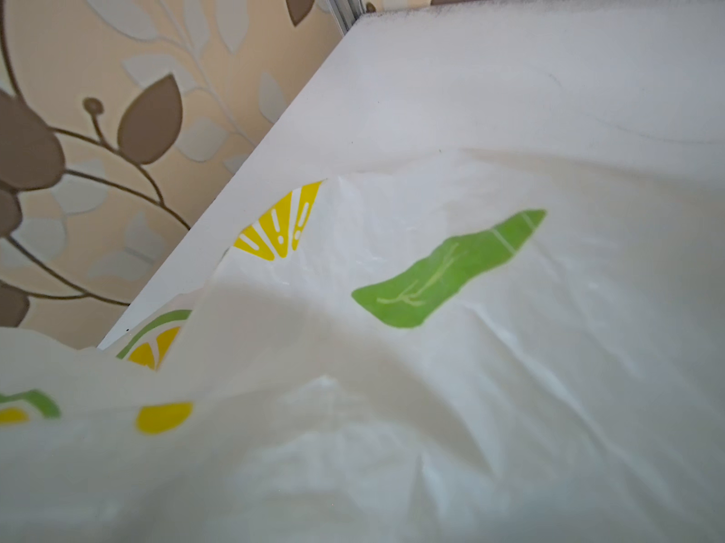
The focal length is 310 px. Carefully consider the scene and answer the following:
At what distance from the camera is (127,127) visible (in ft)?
1.174

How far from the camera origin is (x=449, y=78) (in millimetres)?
292

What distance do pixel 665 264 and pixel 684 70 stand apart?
5.36 inches

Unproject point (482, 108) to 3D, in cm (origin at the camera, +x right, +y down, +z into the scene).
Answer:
(10.1, -13.0, 25.6)

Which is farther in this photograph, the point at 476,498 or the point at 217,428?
the point at 217,428

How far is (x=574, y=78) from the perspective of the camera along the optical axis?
230mm

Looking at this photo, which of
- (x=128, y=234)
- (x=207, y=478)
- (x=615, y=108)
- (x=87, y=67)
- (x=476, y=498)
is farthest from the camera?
(x=128, y=234)

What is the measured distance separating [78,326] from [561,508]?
532mm

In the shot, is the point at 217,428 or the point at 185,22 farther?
the point at 185,22

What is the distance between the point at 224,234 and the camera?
1.122 ft

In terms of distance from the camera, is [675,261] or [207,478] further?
[675,261]

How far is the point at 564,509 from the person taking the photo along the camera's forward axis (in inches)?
5.20

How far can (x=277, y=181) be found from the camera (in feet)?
1.119

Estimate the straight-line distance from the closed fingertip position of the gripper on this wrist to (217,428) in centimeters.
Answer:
11.6

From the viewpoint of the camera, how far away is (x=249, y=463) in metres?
0.161

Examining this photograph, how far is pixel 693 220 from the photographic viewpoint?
0.161 m

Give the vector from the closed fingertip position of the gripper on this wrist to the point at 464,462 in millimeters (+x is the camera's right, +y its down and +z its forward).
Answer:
(52, 39, 55)

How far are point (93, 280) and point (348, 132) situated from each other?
37.4cm

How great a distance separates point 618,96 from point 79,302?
592mm

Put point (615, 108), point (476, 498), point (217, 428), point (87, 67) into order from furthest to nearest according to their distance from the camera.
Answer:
point (87, 67)
point (615, 108)
point (217, 428)
point (476, 498)

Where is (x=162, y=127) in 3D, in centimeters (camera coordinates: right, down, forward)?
(-25.5, -17.3, 38.2)

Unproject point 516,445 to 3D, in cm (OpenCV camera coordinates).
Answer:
(7.3, 7.7, 14.7)

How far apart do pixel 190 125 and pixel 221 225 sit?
0.519 feet

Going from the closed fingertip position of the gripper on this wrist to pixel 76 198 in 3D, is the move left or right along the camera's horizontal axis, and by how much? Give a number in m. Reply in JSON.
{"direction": "left", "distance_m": 0.333}

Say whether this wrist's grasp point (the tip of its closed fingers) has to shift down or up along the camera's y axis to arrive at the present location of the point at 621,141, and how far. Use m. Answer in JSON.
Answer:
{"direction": "up", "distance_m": 0.126}

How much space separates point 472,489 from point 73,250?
476 mm

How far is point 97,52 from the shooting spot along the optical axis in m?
0.316
